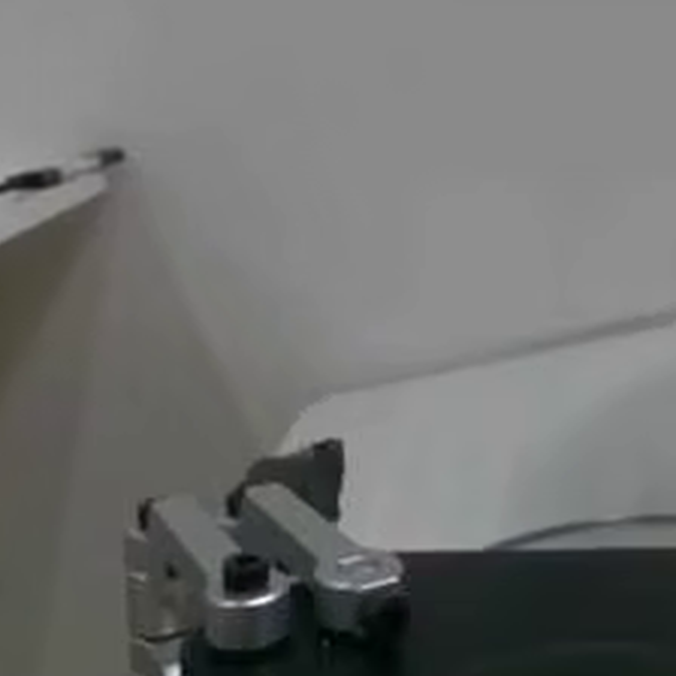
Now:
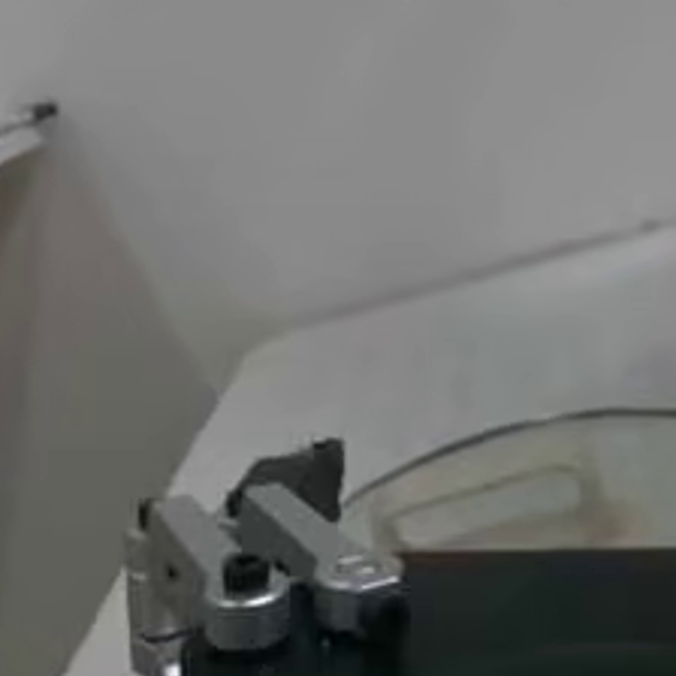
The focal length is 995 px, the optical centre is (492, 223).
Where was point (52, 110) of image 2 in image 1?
[119, 156]
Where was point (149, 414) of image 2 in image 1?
[197, 467]
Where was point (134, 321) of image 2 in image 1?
[188, 372]
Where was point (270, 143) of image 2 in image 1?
[334, 200]
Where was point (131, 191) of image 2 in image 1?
[192, 241]
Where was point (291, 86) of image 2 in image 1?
[359, 143]
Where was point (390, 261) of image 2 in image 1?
[451, 325]
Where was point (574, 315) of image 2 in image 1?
[642, 399]
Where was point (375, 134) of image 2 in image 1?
[442, 196]
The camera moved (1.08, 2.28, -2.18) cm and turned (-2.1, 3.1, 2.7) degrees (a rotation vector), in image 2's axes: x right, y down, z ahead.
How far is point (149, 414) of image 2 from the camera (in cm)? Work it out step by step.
Match in image 1: (197, 467)
Lens distortion: small
Without the rotation = (197, 467) rotated by (2.1, -3.1, -2.7) degrees = (151, 448)
Parallax in y = 448 - 414 = 34 px
Pixels from centre = 448 - 223 = 225 px
Depth = (focal length * move down - pixels from centre * move ahead) / parallax = (995 * 2.28 - 225 * (-2.18)) / 34 = (2268.6 - (-490.5)) / 34 = 2759.1 / 34 = 81.1 cm
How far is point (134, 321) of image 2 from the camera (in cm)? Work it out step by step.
Match in image 1: (188, 372)
Lens distortion: small
Without the rotation = (188, 372) rotated by (2.1, -3.1, -2.7) degrees = (136, 353)
Parallax in y = 353 - 321 = 32 px
Pixels from centre = 353 - 223 = 130 px
Depth = (focal length * move down - pixels from centre * move ahead) / parallax = (995 * 2.28 - 130 * (-2.18)) / 32 = (2268.6 - (-283.4)) / 32 = 2552 / 32 = 79.8 cm
